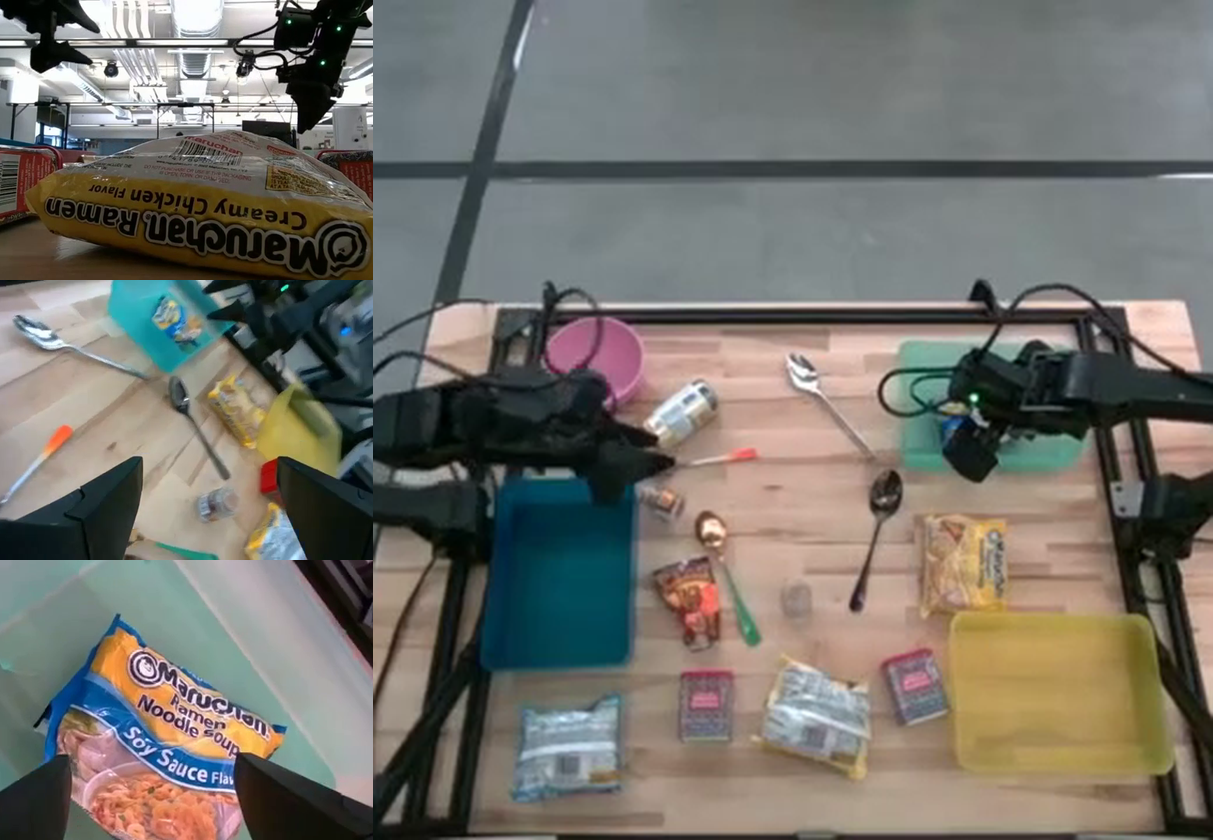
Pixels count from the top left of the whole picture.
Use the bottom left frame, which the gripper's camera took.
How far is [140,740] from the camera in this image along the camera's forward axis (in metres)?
0.181

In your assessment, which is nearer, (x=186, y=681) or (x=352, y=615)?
(x=186, y=681)

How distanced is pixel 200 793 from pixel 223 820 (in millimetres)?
21

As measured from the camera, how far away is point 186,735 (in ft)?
0.632

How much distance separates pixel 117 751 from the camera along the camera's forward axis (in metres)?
0.174

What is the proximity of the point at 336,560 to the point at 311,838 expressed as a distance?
249 mm

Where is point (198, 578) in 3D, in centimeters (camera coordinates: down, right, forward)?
(-8.3, 0.7, 24.8)

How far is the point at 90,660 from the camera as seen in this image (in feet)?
0.608

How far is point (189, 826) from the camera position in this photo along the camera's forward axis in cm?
18.1

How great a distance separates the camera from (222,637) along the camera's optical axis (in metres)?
0.251

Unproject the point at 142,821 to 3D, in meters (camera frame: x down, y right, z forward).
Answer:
(0.060, -0.022, 0.169)

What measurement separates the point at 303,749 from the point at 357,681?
72 millimetres

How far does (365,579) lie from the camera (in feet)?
0.986

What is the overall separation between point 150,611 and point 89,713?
8.8 centimetres

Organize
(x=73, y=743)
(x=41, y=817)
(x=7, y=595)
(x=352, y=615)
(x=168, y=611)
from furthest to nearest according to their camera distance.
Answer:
(x=352, y=615) → (x=168, y=611) → (x=7, y=595) → (x=73, y=743) → (x=41, y=817)

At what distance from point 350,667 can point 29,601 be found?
188 mm

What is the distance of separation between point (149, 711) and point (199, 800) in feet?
0.180

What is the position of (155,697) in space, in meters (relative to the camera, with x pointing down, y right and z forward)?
(-0.001, -0.017, 0.192)

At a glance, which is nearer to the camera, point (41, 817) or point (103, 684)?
point (41, 817)

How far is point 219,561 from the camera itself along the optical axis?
0.256 meters

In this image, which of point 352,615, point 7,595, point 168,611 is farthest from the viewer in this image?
point 352,615

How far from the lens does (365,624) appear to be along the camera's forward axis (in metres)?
0.271

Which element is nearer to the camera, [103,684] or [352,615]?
[103,684]
